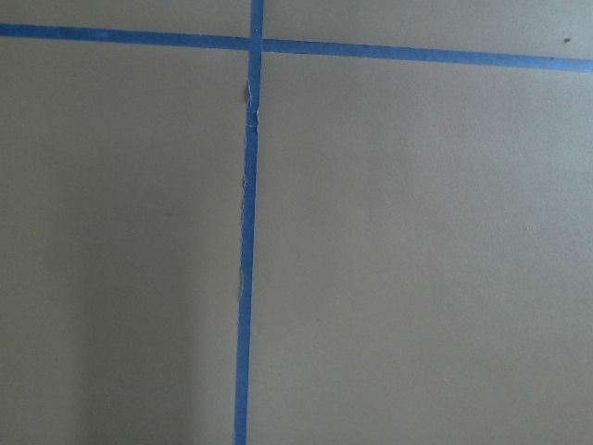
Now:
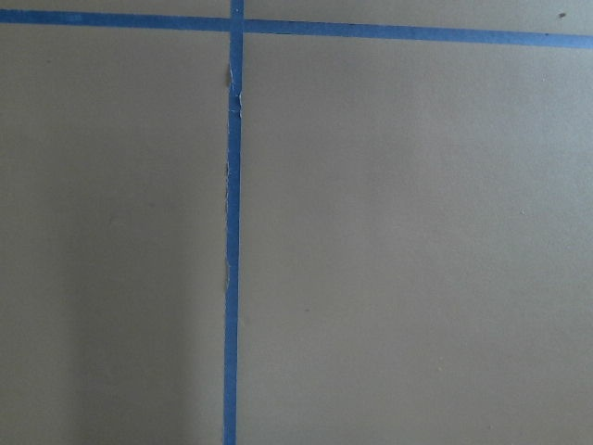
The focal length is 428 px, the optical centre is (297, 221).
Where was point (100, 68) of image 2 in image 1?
[124, 82]
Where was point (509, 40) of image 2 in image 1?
[515, 63]
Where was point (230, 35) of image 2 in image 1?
[249, 54]
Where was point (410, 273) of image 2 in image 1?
[417, 285]
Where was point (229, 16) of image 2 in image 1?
[248, 35]
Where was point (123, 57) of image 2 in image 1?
[146, 73]
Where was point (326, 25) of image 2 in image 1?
[341, 46]
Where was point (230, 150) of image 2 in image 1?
[246, 163]
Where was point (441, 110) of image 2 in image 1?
[450, 129]
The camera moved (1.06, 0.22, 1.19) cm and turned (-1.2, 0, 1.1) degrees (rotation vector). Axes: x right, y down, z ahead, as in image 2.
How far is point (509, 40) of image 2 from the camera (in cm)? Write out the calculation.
In image 1: (515, 63)
Lens distortion: small
With the camera's turn undone = (515, 63) rotated by (1.2, 0, -1.1) degrees = (514, 49)
Parallax in y = 49 − 40 = 9 px, too small to triangulate
Depth by eye ≈ 34.1 cm
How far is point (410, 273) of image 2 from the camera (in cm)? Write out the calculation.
In image 1: (417, 285)
Lens distortion: small
With the camera's turn undone = (417, 285) rotated by (1.2, 0, -1.1) degrees = (418, 274)
Parallax in x = 418 − 410 = 8 px, too small to triangulate
Depth by eye ≈ 34.6 cm
